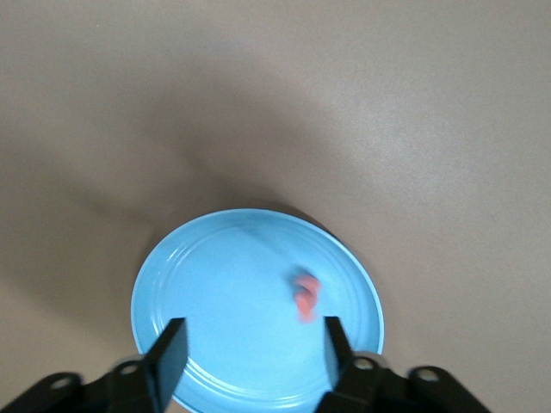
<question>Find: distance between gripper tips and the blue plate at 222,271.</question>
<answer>I'd put it at 0.107 m.</answer>
